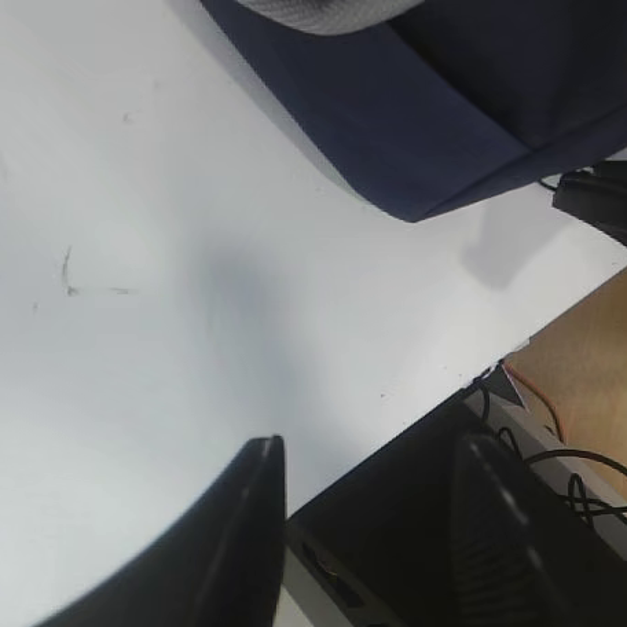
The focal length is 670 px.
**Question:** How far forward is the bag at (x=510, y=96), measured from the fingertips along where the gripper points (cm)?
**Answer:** 12.5 cm

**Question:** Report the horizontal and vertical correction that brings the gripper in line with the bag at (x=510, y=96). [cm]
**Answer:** right by 4.4 cm and up by 6.1 cm

